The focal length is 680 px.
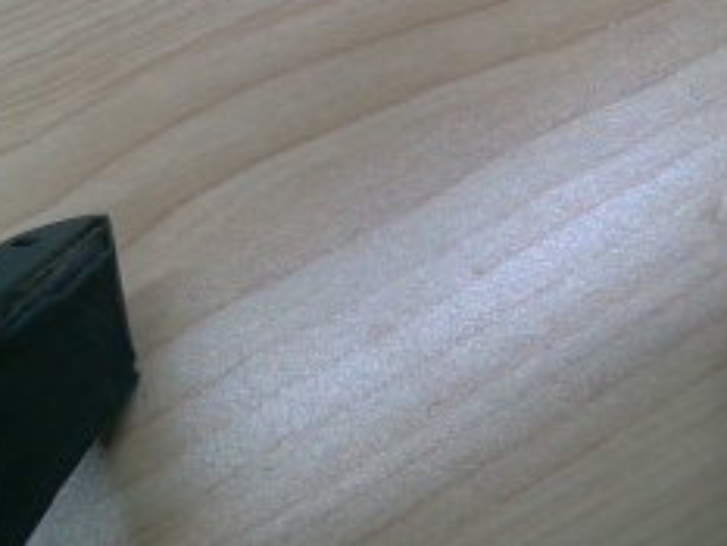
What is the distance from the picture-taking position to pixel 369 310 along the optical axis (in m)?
0.100

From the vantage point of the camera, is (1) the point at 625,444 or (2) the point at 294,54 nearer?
(1) the point at 625,444

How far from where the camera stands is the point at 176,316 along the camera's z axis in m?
0.101

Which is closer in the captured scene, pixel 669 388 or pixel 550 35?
pixel 669 388

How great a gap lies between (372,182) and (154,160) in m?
0.035

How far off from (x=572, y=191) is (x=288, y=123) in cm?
4.7

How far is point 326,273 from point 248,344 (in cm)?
1.5

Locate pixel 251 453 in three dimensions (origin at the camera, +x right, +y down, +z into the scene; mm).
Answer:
(-15, 24, 93)

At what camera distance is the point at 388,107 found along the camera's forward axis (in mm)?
112

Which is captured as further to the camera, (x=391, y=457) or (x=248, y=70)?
(x=248, y=70)

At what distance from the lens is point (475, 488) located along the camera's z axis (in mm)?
90

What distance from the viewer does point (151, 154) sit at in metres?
0.111

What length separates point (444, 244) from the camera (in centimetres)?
10.3

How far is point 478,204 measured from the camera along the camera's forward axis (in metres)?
0.105

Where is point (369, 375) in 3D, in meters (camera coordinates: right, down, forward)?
(0.001, 0.015, 0.097)

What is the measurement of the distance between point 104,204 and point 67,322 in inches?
1.46

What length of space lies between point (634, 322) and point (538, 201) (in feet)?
0.078

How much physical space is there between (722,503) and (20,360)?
0.087m

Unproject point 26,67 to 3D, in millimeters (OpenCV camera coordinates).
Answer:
(-57, -35, 118)

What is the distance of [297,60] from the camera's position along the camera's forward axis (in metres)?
0.116

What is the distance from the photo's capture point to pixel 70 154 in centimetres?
11.1
